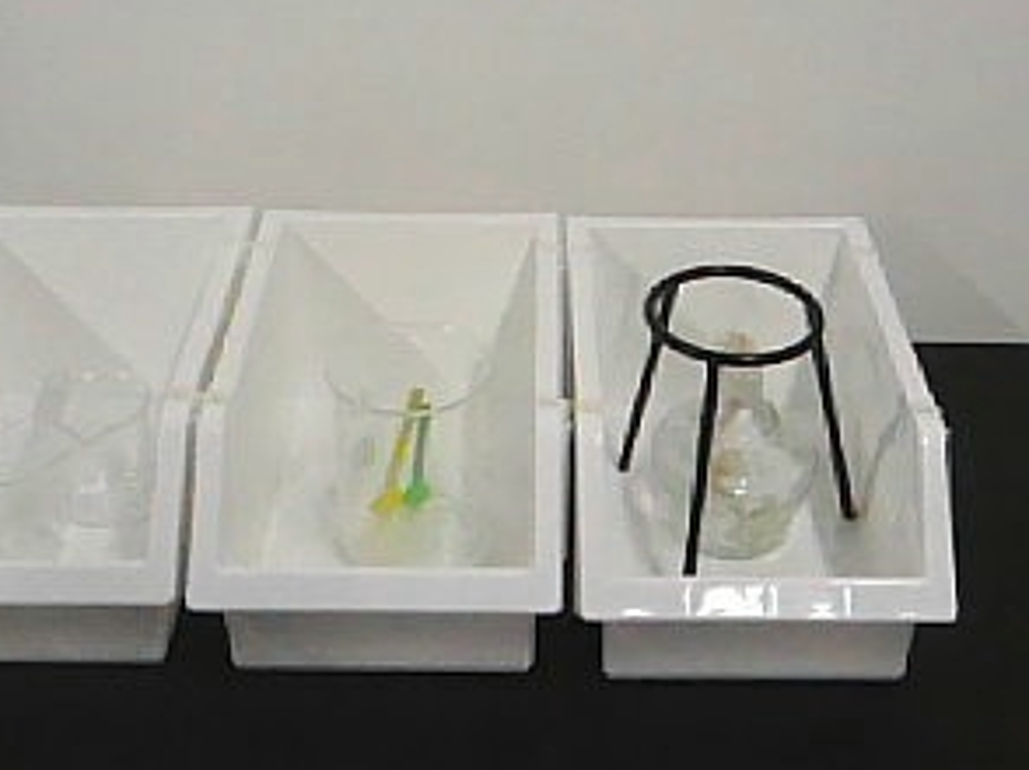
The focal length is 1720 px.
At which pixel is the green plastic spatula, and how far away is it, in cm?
(418, 491), 83.0 cm
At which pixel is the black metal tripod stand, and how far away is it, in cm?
(761, 271), 88.2 cm
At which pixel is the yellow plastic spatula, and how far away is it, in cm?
(393, 495), 82.3 cm
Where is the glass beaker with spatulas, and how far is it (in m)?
(400, 484), 0.819 m
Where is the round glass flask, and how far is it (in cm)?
(761, 418), 80.8 cm
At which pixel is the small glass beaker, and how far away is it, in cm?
(33, 456), 87.5 cm
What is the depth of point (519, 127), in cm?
94.2
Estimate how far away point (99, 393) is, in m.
0.920
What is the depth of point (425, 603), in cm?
70.9
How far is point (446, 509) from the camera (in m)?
0.839
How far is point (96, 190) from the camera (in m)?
0.950
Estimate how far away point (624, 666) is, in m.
0.742
